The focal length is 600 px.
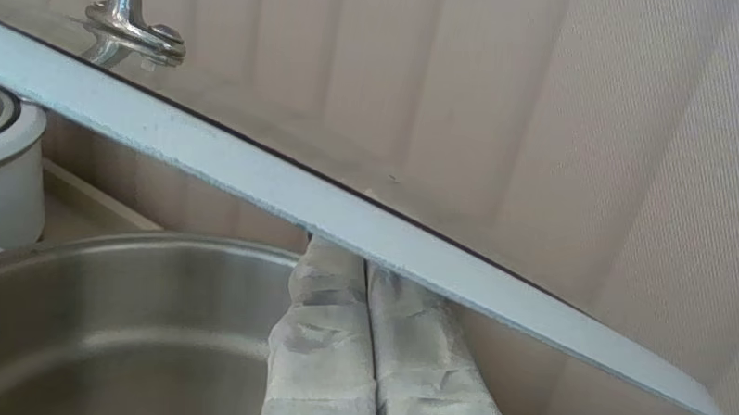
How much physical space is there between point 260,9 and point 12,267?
0.256 meters

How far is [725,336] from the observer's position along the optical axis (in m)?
0.335

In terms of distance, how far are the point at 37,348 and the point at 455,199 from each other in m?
0.287

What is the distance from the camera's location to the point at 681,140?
1.070 feet

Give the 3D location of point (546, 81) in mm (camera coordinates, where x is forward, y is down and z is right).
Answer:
(357, -71, 100)

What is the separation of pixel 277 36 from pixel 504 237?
8.81 inches

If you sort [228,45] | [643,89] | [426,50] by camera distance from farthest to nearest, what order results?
[228,45] > [426,50] > [643,89]

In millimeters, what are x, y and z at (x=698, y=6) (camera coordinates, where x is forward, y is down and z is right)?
(309, -96, 157)

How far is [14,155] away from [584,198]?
1.444 feet

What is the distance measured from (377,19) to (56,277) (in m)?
0.266

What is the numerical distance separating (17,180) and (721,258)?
0.518 metres

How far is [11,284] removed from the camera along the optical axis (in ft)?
1.092

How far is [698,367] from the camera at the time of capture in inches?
13.62

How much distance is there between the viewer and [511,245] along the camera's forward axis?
0.394 m

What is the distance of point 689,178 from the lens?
0.328m

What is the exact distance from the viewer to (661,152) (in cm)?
33.2

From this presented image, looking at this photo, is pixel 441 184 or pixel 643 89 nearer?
pixel 643 89

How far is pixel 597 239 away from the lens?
36.1 cm

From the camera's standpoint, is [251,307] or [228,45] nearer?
[251,307]

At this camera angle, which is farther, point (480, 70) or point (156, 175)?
point (156, 175)

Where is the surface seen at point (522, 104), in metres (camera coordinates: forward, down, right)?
(0.368, -0.060, 0.089)

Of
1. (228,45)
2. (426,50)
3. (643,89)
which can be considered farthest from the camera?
(228,45)

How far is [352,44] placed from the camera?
42.2 centimetres
